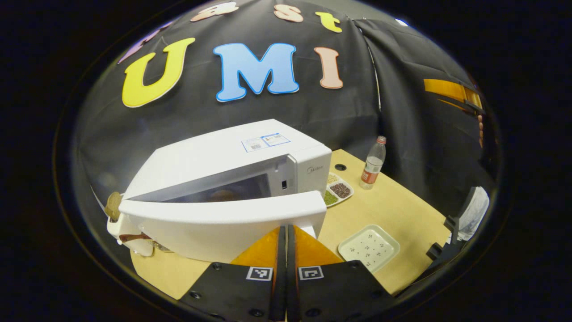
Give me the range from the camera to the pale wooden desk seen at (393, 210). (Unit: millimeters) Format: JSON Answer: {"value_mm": 392}
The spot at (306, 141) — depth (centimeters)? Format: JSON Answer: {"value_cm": 28.7}
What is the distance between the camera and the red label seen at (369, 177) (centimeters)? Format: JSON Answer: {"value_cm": 47.2}
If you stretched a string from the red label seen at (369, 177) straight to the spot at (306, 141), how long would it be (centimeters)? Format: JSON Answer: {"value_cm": 34.9}
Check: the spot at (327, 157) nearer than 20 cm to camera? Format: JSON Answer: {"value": false}
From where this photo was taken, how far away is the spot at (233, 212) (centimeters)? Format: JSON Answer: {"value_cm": 12.3}
